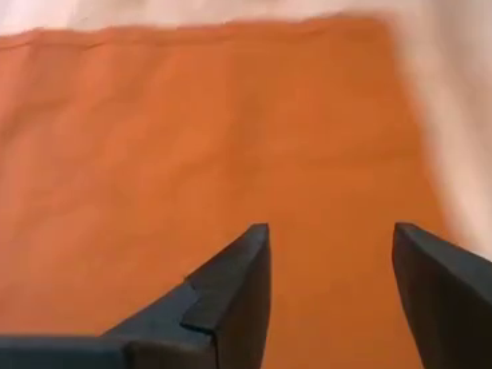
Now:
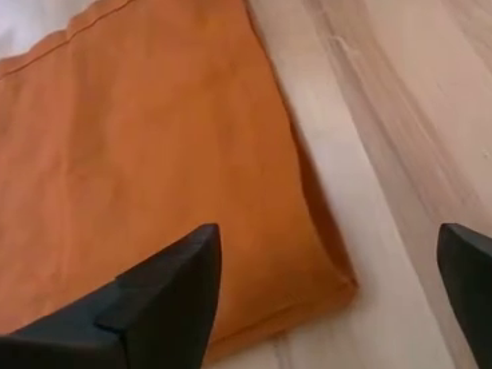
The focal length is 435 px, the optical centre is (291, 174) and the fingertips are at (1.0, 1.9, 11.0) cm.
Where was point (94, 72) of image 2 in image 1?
[251, 87]
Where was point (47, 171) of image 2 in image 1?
[193, 164]
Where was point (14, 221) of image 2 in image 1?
[144, 198]
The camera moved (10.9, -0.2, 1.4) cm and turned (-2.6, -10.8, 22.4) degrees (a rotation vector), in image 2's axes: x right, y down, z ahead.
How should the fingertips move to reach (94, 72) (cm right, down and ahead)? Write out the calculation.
In image 1: (251, 87)
Lens distortion: small
With the camera's turn undone = (251, 87) rotated by (2.6, 10.8, -22.4) degrees = (297, 73)
Shift in x = 297 − 94 = 203 px
Pixels from centre = 297 − 291 = 6 px
Depth = (focal length × move right − pixels from centre × move ahead) / shift = (435 × 10.9 − 6 × 1.4) / 203 = (4741.5 − 8.4) / 203 = 4733.1 / 203 = 23.3 cm
Right of the camera = (x − centre x) × depth / focal length = (94 − 291) × 23.3 / 435 = -10.6 cm
Down from the camera = (y − centre y) × depth / focal length = (72 − 174) × 23.3 / 435 = -5.5 cm
From the fingertips = (right, down, depth) − fingertips = (-10.6, -5.5, 23.3) − (1.0, 1.9, 11.0) = (-11.6, -7.4, 12.3) cm
Between the fingers? no
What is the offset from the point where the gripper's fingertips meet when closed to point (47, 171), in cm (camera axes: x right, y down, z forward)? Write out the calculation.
In image 1: (193, 164)
Lens distortion: small
With the camera's turn undone = (193, 164) rotated by (2.6, 10.8, -22.4) degrees = (274, 167)
Shift in x = 274 − 47 = 227 px
Pixels from centre = 274 − 291 = -17 px
Depth = (focal length × move right − pixels from centre × move ahead) / shift = (435 × 10.9 − (-17) × 1.4) / 227 = (4741.5 − (-23.8)) / 227 = 4765.3 / 227 = 21.0 cm
Right of the camera = (x − centre x) × depth / focal length = (47 − 291) × 21.0 / 435 = -11.8 cm
Down from the camera = (y − centre y) × depth / focal length = (171 − 174) × 21.0 / 435 = -0.1 cm
From the fingertips = (right, down, depth) − fingertips = (-11.8, -0.1, 21.0) − (1.0, 1.9, 11.0) = (-12.8, -2.0, 10.0) cm
Between the fingers? no
